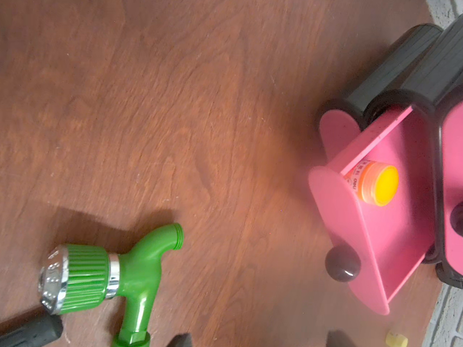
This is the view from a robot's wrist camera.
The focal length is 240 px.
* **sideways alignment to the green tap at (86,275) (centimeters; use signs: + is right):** -10.4
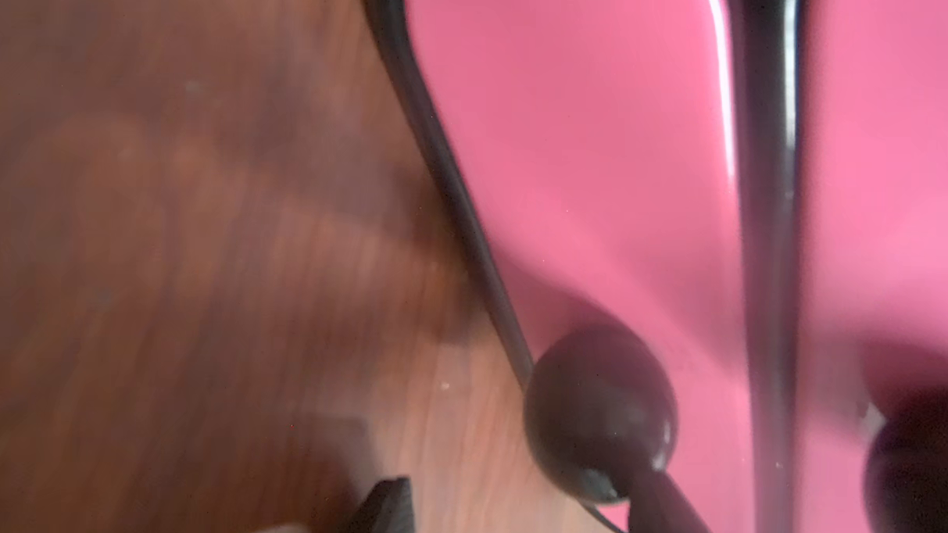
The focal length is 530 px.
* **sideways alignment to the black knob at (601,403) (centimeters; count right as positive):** 1.2
